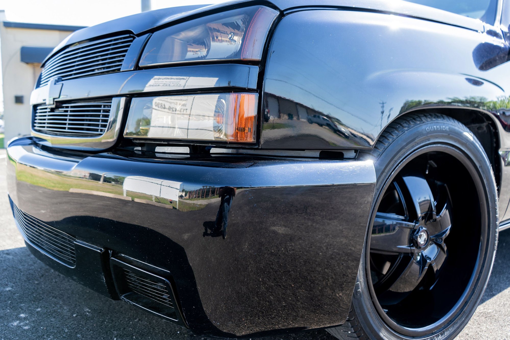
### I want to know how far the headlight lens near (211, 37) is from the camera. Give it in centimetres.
Around 153.3 cm

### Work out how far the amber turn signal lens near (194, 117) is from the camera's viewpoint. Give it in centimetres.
Around 151.8 cm

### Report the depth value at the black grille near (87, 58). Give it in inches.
Around 74.4 in

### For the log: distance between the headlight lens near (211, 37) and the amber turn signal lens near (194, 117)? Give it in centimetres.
Around 23.7 cm

